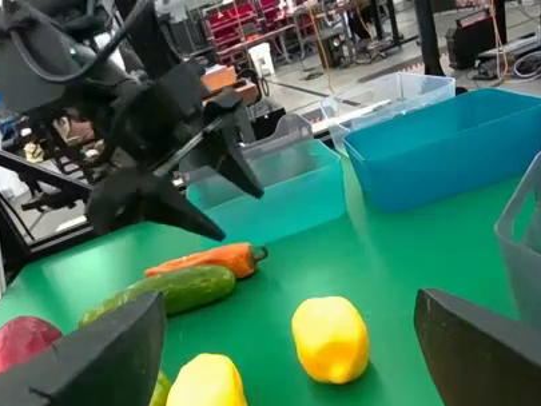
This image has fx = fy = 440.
Q: Which of the blue tub at x=444, y=151 and the green cucumber is the more distant one from the gripper's fingertips?
A: the blue tub
B: the green cucumber
A: A
Q: Which way in the image, up or down, should the robot move the carrot to put it at the blue tub at x=444, y=151?
A: up
B: down
A: A
Q: In terms of the image's left and right, which way does the carrot go to reach the blue tub at x=444, y=151?
A: right
B: left
A: A
